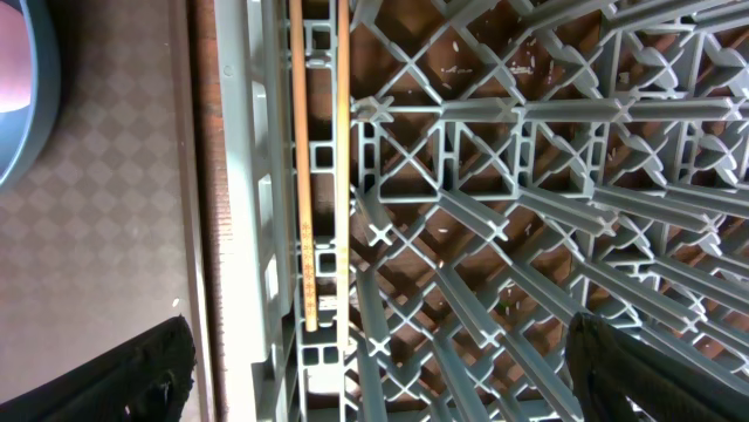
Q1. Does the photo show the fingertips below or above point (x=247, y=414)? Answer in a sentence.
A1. In the photo, the fingertips are above point (x=247, y=414).

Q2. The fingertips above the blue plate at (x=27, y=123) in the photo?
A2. No.

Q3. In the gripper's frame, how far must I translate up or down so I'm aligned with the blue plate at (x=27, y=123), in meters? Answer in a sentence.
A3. The gripper's vertical error to the blue plate at (x=27, y=123), expressed in its own frame, is 0.035 m up.

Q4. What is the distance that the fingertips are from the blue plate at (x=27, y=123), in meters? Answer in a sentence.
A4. The fingertips are 0.193 m from the blue plate at (x=27, y=123).

